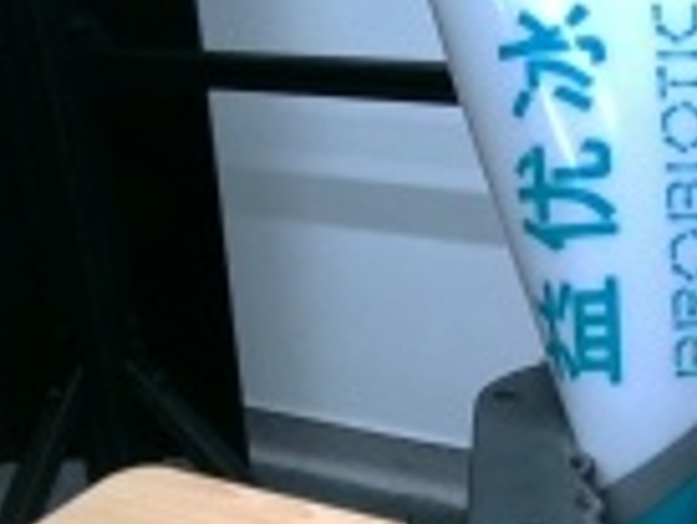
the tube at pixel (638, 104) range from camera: 79mm
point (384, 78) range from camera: 1242mm
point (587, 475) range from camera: 86mm
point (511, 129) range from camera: 83mm
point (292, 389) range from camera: 1849mm
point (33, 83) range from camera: 1484mm
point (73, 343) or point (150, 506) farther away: Point (73, 343)
